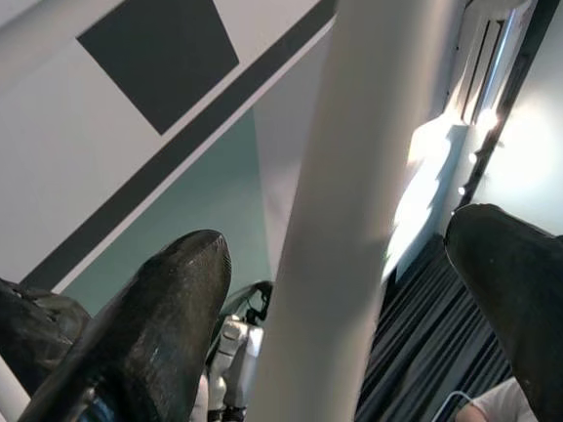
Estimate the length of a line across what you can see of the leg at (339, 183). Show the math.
Real span ≈ 2.8 cm
Edges: (299, 174), (397, 197)
Span in the image = sqrt((397 - 299)^2 + (197 - 174)^2) = 101 px
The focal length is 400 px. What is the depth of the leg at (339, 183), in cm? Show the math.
Depth = focal length * real span / span in the image = 400 * 2.8 / 101 = 11.1 cm
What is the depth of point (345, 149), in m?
0.108
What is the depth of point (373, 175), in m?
0.106
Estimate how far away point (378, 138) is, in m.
0.107
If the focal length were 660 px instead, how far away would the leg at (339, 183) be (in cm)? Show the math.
Depth = focal length * real span / span in the image = 660 * 2.8 / 101 = 18.3 cm
